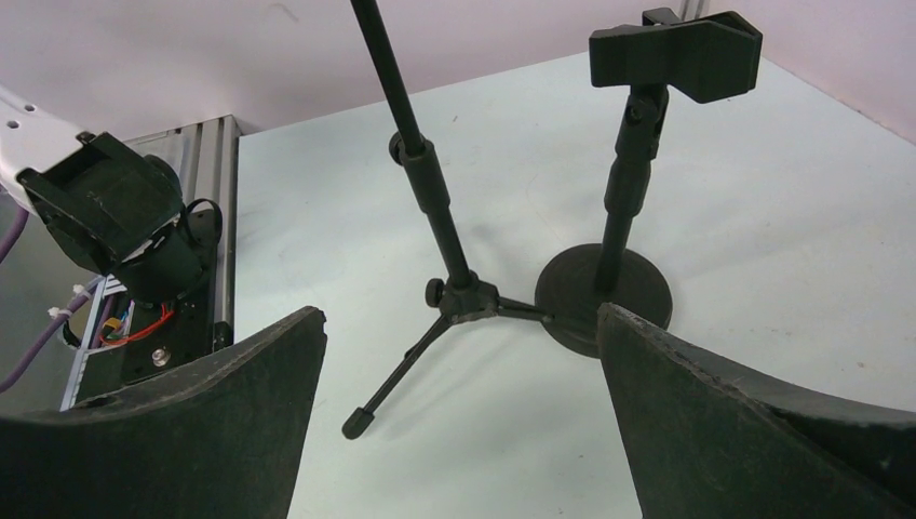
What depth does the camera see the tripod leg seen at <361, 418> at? 312 mm
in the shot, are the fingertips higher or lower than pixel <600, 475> higher
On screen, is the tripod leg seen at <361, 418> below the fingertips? yes
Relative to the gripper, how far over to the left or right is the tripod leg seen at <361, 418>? 67 mm left
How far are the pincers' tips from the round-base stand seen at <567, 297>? 247 mm
